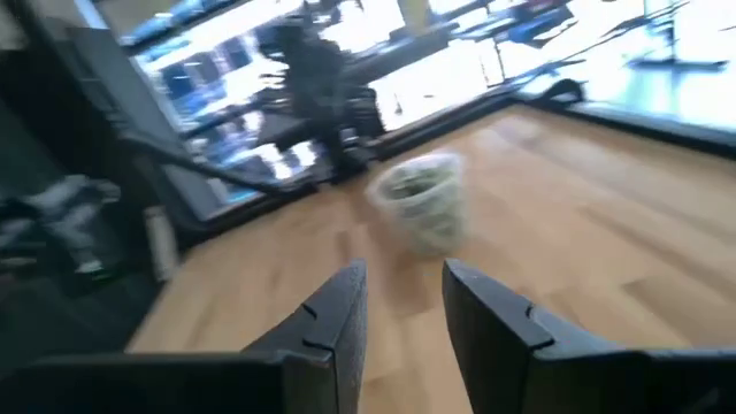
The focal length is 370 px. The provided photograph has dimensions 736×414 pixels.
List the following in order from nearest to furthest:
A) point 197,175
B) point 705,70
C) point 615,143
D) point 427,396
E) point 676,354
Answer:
point 676,354 → point 427,396 → point 615,143 → point 197,175 → point 705,70

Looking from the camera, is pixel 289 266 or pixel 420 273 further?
pixel 289 266

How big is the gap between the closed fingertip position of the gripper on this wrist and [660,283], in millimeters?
268

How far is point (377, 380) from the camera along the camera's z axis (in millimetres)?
302

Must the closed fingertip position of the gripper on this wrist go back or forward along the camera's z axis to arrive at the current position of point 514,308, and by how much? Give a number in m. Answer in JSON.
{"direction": "back", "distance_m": 0.036}

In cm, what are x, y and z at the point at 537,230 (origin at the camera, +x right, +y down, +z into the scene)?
(17.2, 2.3, 38.5)

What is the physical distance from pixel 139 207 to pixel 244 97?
2.391 metres

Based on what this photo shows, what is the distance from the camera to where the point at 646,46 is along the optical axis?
2.785 metres

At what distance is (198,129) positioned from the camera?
2.865m

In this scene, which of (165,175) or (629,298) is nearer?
(629,298)

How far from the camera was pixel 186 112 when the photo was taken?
2.817 meters

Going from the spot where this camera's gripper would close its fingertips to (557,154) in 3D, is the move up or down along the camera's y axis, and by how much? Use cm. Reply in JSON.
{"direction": "up", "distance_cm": 9.1}

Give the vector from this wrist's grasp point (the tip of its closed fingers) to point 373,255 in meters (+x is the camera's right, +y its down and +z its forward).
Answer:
(-0.008, 0.041, 0.358)

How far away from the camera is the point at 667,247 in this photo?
0.301m

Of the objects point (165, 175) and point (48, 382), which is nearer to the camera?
point (48, 382)

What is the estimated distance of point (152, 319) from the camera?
1.816 ft

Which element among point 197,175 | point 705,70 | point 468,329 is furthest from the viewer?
point 705,70

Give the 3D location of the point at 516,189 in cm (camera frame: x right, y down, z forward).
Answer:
(18.3, -2.4, 46.8)

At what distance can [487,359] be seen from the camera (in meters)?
0.074

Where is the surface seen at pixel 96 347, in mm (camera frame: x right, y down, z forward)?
(-560, 284, 752)

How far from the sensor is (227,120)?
9.480 feet

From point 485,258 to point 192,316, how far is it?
398 mm

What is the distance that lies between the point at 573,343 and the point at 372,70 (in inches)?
45.48

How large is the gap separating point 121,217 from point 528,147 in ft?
2.515

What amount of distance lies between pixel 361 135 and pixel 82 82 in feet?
1.571

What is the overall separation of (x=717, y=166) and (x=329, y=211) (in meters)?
0.498

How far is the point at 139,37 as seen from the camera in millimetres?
2534
